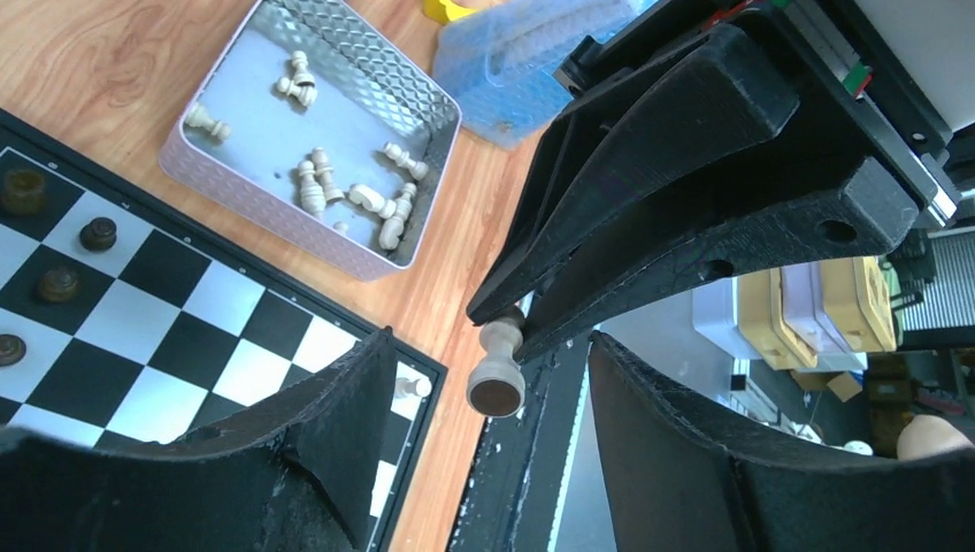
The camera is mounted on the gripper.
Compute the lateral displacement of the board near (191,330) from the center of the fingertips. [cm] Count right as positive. -17.8
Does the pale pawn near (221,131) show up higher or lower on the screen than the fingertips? Higher
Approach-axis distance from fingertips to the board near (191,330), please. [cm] 7.8
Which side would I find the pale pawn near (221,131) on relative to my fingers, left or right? left
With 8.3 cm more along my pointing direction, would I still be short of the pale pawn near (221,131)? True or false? True
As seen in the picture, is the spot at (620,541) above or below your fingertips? Below
